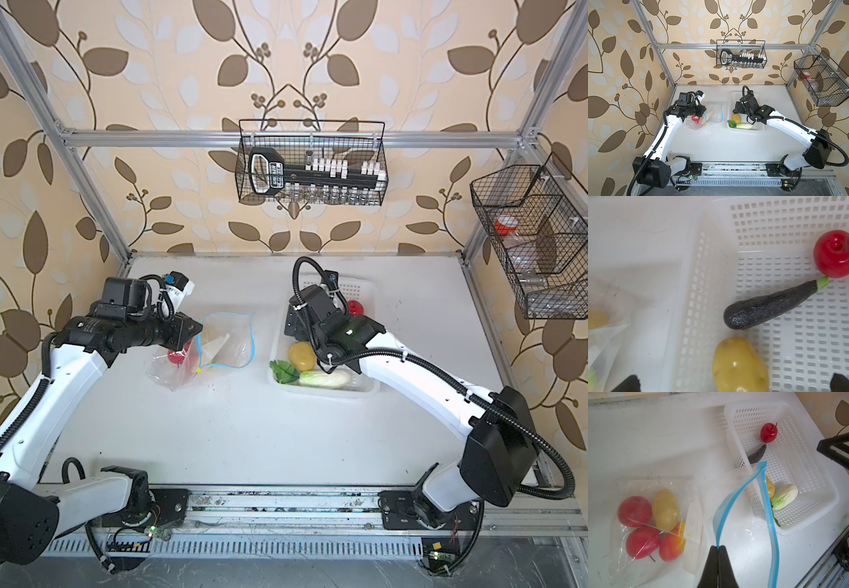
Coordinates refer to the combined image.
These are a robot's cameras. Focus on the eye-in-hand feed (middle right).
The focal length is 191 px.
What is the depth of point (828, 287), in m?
0.292
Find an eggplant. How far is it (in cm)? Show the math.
Pixel: (772, 305)
Opposite edges: (724, 320), (814, 293)
Size in pixels = √((814 - 724)² + (320 - 293)²) = 94 px
Physical size ≈ 13.7 cm
Distance from the camera = focal length × physical size / size in pixels = 191 × 13.7 / 94 = 27.8 cm
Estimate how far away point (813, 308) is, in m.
0.287
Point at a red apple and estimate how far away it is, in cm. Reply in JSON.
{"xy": [837, 253], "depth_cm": 25.3}
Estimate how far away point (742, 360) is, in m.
0.236
